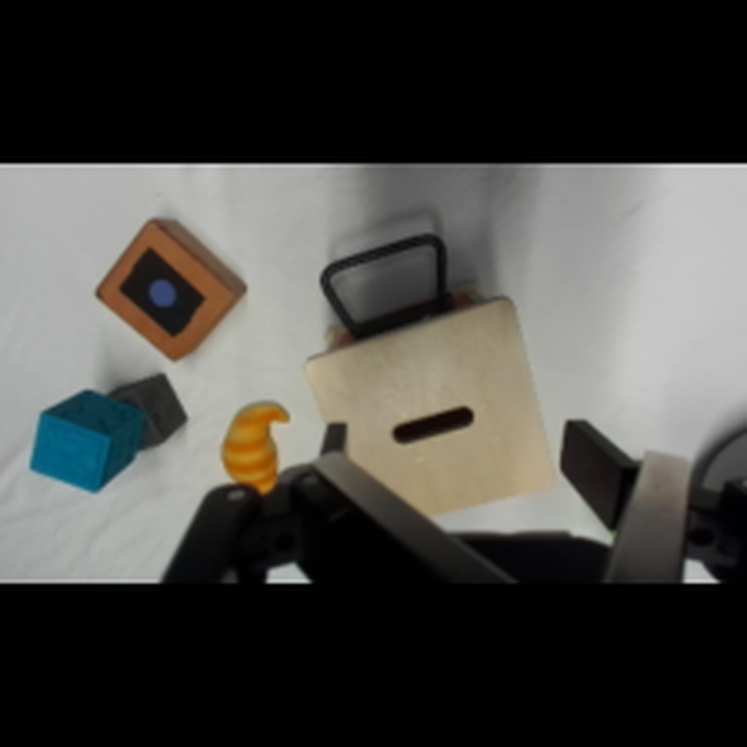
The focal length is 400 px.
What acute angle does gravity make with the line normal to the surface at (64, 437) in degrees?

1 degree.

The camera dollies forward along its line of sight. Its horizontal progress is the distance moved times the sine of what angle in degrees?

18 degrees.

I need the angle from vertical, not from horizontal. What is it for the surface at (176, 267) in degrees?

89 degrees.

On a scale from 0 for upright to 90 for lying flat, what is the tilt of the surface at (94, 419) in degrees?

8 degrees.

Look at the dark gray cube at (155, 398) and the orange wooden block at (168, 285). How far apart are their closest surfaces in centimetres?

4 centimeters.

